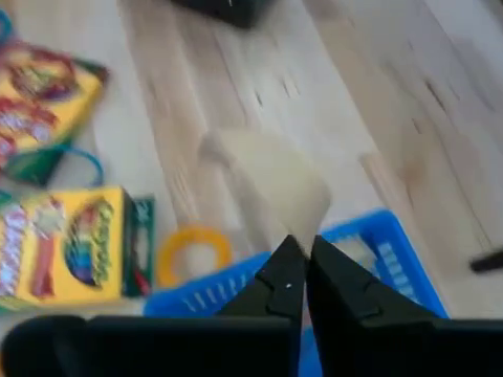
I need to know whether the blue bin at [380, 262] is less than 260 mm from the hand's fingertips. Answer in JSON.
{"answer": true}
